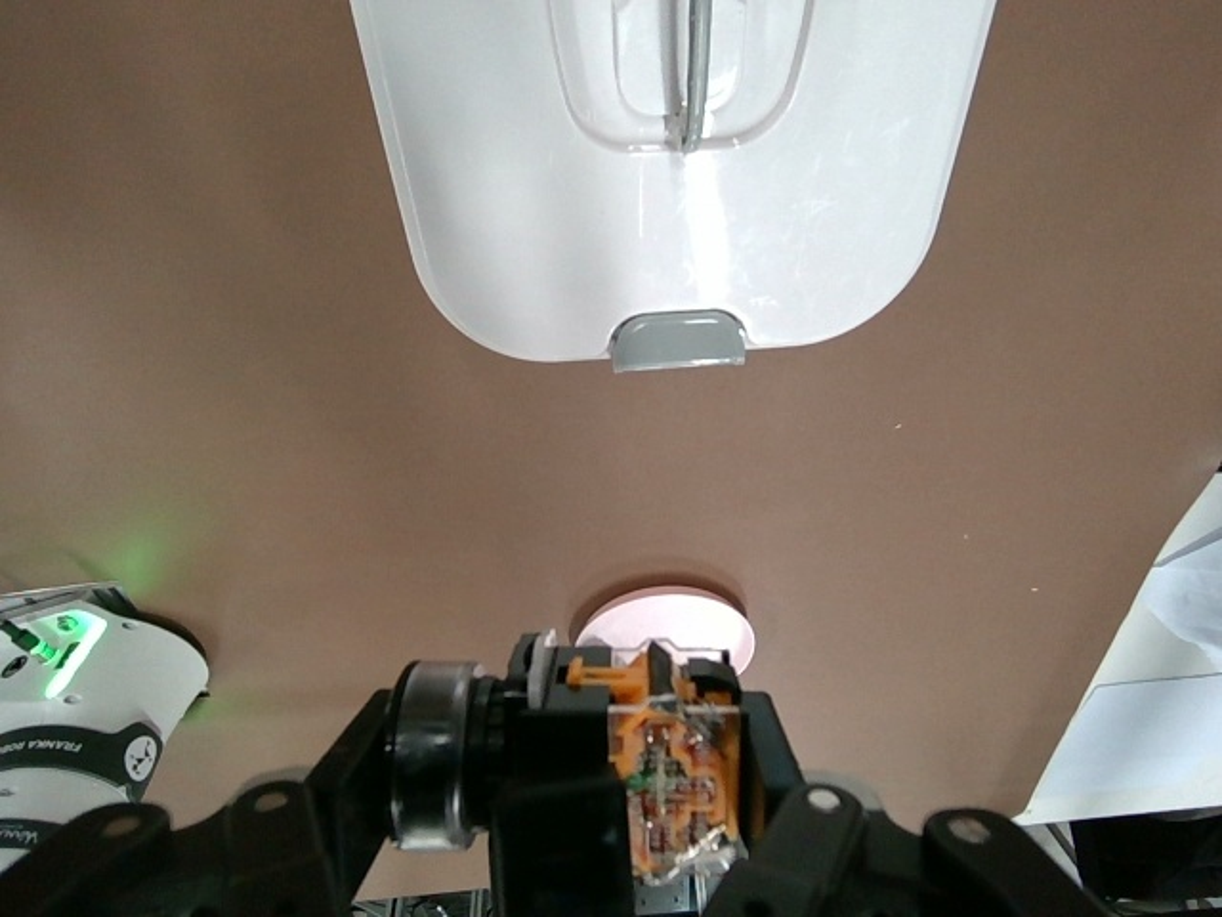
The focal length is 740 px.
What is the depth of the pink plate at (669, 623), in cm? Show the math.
Actual span: about 16.0 cm
Opposite edges: (598, 610), (752, 637)
Span in the image = sqrt((752 - 598)^2 + (637 - 610)^2) = 156 px
Distance = focal length * actual span / span in the image = 740 * 16.0 / 156 = 75.9 cm
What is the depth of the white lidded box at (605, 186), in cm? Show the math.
Actual span: about 23.4 cm
Opposite edges: (394, 186), (948, 186)
Span in the image = 948 - 394 = 554 px
Distance = focal length * actual span / span in the image = 740 * 23.4 / 554 = 31.3 cm
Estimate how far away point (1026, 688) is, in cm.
86.2
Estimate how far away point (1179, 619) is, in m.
0.789
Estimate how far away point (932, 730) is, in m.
0.912
